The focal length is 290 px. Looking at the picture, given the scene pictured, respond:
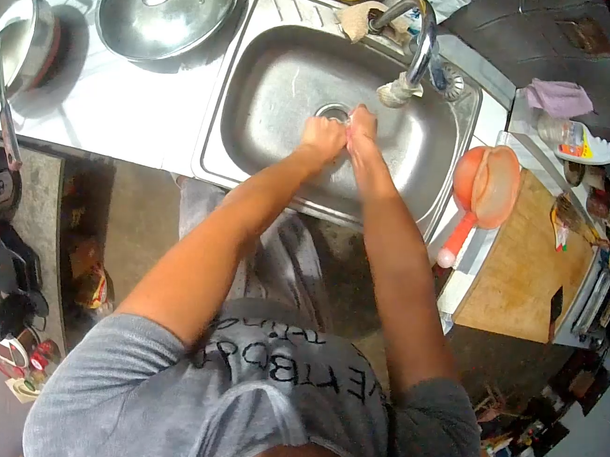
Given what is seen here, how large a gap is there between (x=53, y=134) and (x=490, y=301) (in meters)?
1.18

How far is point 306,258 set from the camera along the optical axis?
2.348 feet

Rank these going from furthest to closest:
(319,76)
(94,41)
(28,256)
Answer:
1. (28,256)
2. (319,76)
3. (94,41)

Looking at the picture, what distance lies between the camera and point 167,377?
0.15 metres

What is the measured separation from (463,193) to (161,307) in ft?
1.89

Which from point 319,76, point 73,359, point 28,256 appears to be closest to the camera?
point 73,359

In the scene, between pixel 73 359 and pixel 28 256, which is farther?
pixel 28 256

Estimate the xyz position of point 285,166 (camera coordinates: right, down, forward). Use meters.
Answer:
(-0.025, -0.085, 0.386)

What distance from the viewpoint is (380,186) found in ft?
1.39

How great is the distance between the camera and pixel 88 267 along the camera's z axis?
1185 millimetres

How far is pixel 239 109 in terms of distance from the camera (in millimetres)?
583

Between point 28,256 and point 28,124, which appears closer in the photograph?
point 28,124

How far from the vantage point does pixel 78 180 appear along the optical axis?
100.0 cm

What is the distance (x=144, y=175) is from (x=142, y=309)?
1234 mm

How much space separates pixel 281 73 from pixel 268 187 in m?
0.37

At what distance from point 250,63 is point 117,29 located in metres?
0.29

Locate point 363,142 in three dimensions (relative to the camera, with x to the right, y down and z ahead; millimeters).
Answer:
(100, -142, 460)

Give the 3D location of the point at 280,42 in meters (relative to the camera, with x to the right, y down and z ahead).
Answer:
(-0.036, -0.405, 0.533)

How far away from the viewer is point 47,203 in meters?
0.68

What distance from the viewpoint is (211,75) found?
0.44m

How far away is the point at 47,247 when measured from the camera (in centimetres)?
72.6

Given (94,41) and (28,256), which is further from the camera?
(28,256)

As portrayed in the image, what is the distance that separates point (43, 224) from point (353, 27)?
43.32 inches
